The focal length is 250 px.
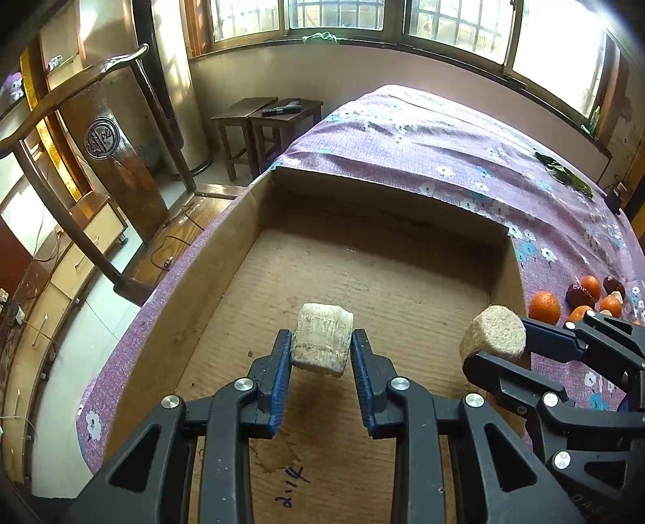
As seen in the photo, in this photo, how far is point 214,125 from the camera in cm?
121.7

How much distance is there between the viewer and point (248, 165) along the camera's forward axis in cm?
144.1

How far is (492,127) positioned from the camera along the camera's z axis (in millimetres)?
416

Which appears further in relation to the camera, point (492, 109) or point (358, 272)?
point (492, 109)

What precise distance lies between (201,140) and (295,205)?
178.7 cm

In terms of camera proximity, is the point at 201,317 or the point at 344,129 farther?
the point at 344,129

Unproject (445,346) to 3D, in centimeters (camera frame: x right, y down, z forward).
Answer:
(8.2, 5.0, 14.5)

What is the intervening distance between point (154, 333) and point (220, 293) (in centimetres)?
5.5

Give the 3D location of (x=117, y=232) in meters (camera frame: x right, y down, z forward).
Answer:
(-1.248, -0.238, 1.114)

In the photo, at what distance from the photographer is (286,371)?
9.6cm

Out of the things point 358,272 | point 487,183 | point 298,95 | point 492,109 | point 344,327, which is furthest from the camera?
point 298,95

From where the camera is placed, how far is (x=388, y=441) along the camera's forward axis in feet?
0.37

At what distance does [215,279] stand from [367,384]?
4.60 inches

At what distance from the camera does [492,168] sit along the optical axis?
28.7 cm

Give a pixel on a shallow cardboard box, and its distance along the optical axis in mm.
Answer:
(387, 218), 192 mm

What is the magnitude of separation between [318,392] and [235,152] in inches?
64.91

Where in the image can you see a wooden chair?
(101, 133)

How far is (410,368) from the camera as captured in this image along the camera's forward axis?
0.451ft

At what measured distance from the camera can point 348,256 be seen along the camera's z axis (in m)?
0.18
